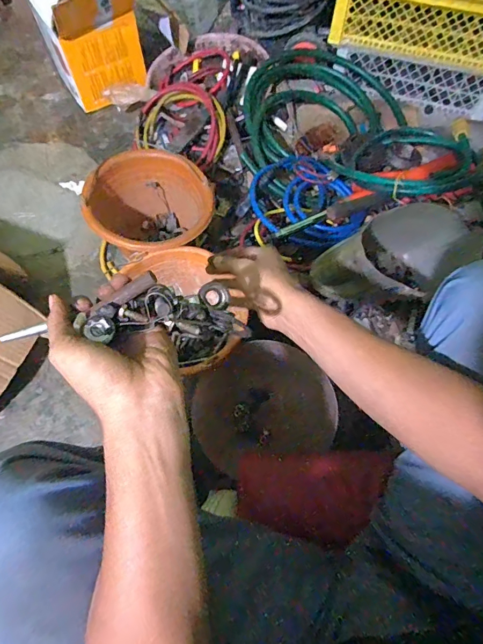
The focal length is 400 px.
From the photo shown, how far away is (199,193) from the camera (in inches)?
32.69

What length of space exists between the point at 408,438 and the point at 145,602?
0.26 meters

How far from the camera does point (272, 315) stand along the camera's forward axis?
450 mm

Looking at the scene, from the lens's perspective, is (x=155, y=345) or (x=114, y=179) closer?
(x=155, y=345)

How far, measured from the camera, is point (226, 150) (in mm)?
990

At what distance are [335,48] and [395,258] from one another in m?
0.59

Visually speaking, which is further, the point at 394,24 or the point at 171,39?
the point at 171,39

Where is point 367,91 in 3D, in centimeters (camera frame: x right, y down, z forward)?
(32.5, -59.6, 103.7)

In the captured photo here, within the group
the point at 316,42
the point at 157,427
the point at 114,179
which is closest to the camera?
the point at 157,427

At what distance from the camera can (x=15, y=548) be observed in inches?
10.82

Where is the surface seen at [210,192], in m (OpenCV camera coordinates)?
(-0.062, -0.260, 0.806)

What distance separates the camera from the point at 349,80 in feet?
3.41

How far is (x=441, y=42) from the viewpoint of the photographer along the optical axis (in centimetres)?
91.6

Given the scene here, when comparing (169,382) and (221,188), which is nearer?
(169,382)

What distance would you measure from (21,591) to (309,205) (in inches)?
32.48

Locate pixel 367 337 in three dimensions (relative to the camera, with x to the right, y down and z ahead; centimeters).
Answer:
(12.6, 1.6, 40.0)

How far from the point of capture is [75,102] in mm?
1081

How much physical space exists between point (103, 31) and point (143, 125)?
211 millimetres

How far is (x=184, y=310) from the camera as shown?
336mm

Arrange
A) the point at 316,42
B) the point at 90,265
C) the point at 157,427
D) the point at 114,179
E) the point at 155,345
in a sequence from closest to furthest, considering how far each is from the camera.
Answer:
1. the point at 157,427
2. the point at 155,345
3. the point at 114,179
4. the point at 90,265
5. the point at 316,42

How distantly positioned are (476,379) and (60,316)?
1.199 ft

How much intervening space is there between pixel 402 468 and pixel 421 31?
95.6 cm

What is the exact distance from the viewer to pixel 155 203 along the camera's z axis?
2.967 feet
